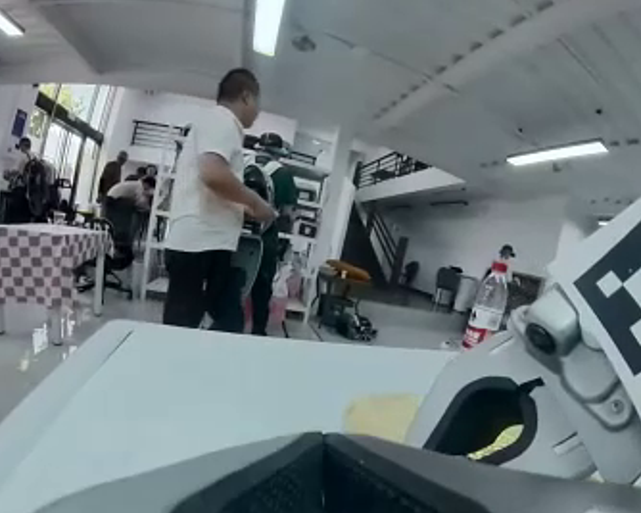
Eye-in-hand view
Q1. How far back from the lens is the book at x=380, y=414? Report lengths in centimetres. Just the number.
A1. 25.2

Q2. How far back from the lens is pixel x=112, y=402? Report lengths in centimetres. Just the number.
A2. 23.1

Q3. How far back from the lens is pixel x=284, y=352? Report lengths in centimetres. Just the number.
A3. 47.5

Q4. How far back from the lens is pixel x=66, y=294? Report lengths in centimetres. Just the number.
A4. 160.3

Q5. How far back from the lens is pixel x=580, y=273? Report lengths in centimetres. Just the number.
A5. 11.2

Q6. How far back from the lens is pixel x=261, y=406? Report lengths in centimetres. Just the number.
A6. 30.8

